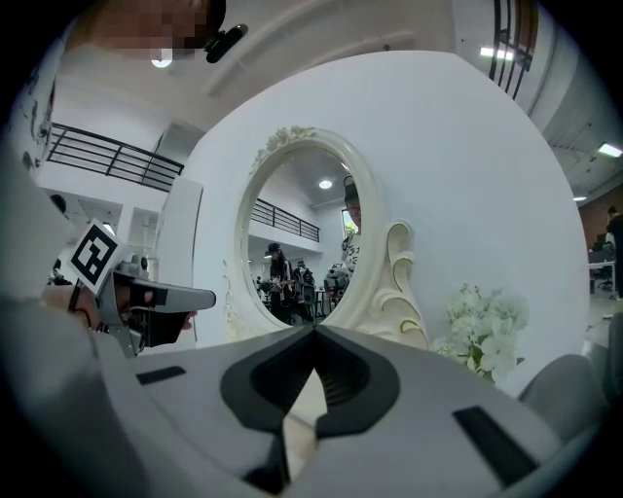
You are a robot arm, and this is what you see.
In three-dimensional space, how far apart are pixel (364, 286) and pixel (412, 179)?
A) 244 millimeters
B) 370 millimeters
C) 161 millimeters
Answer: A)
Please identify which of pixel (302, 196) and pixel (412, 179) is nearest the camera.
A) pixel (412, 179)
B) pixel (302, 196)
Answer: A)
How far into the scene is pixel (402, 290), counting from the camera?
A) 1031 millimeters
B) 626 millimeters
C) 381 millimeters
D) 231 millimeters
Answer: D)
